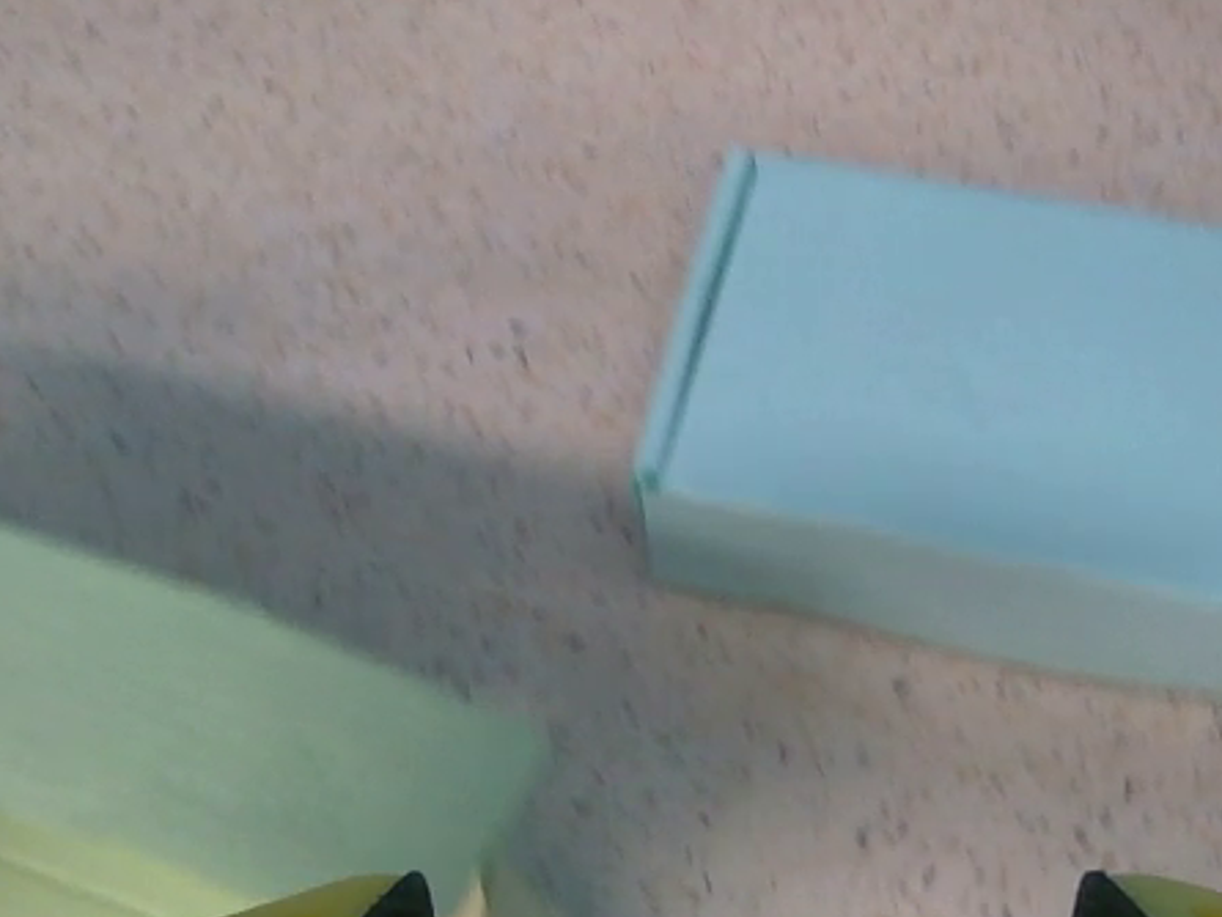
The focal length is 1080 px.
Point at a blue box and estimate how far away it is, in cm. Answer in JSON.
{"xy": [1009, 424], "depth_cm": 23.5}
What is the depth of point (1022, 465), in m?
0.23
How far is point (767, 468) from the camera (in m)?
0.23
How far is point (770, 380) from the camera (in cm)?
24.1
